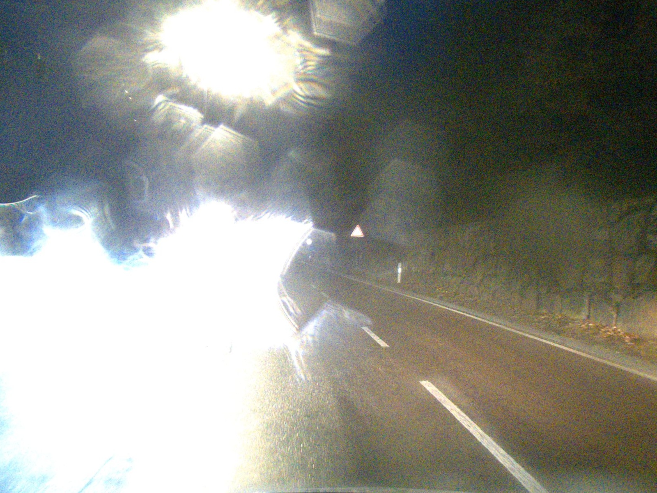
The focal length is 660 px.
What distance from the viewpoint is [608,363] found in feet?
31.9

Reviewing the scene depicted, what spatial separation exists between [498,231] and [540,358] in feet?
32.5

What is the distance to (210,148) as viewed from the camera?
24942mm

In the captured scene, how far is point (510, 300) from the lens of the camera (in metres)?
18.0

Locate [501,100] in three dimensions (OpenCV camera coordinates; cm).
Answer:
(794, -639, 3049)

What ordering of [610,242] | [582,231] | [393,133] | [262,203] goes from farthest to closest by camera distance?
1. [393,133]
2. [262,203]
3. [582,231]
4. [610,242]

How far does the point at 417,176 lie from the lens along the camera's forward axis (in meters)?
41.6

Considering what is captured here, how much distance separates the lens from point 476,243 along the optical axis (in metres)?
21.3

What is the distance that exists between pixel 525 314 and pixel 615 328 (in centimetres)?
348

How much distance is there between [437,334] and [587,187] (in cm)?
1252

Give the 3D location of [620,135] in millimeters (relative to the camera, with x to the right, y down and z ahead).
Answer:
(8919, -3235, 20347)

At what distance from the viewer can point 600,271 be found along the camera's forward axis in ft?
43.0

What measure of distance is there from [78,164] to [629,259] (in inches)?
503

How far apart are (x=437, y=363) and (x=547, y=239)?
7.54 metres

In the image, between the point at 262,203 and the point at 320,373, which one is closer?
the point at 320,373

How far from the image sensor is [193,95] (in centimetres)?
2438

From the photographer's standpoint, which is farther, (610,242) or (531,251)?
(531,251)

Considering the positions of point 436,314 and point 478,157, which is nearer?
point 436,314

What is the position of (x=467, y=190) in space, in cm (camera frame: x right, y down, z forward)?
(744, -287, 3561)

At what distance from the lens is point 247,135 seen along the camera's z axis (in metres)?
25.0

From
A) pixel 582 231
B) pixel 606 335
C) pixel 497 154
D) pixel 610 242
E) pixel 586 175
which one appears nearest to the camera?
pixel 606 335

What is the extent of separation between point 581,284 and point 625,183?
762 cm

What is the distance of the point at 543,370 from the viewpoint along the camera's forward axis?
9075 mm
